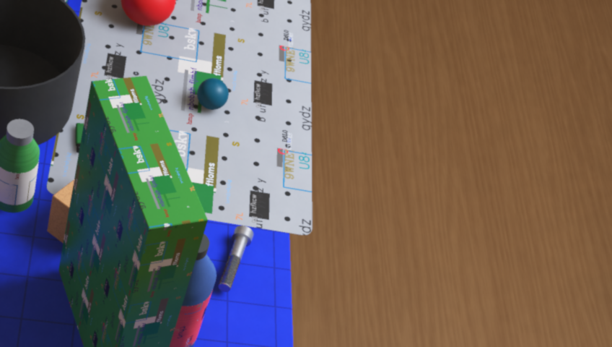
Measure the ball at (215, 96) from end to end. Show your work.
True span ≈ 4.2 cm
Edges: (201, 82), (223, 104)
Span in pixels = sqrt((223 - 201)^2 + (104 - 82)^2) = 31 px
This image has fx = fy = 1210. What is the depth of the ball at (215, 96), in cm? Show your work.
Distance from the camera = focal length * true span / span in pixels = 1210 * 4.2 / 31 = 163.9 cm
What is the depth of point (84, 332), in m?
1.344
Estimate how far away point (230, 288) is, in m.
1.445
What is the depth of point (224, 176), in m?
1.581
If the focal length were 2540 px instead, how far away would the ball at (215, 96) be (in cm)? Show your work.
Distance from the camera = focal length * true span / span in pixels = 2540 * 4.2 / 31 = 344.1 cm
